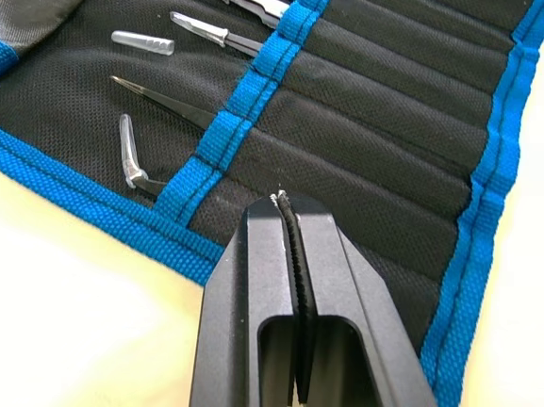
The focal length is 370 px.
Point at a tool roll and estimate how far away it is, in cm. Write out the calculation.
Position in the image: (377, 107)
Endpoints: (17, 180), (513, 180)
Span in the image = 513 - 17 = 496 px
True span ≈ 15.8 cm
Depth = focal length × true span / span in the image = 370 × 15.8 / 496 = 11.8 cm
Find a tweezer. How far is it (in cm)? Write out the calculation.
Position in the image: (220, 35)
Endpoints: (169, 14), (258, 52)
Span in the image = √((258 - 169)² + (52 - 14)²) = 97 px
True span ≈ 3.8 cm
Depth = focal length × true span / span in the image = 370 × 3.8 / 97 = 14.5 cm
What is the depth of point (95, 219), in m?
0.109
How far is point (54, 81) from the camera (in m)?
0.128
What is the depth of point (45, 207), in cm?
11.4
